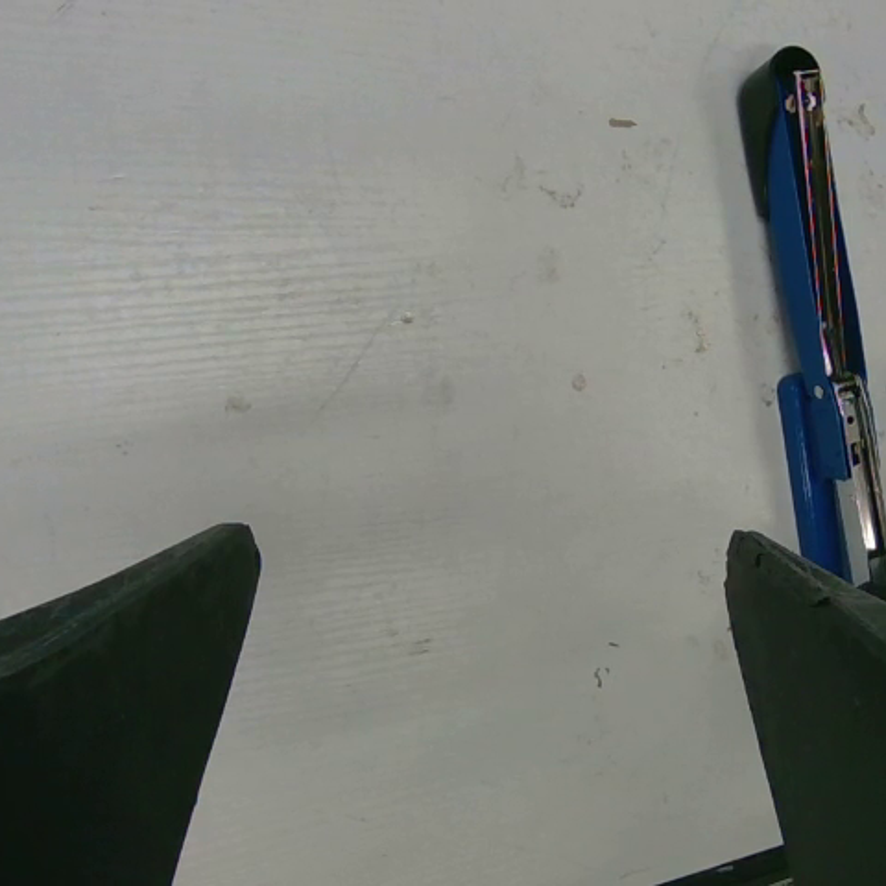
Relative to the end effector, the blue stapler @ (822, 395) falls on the right.
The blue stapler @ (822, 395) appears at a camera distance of 35.2 cm.
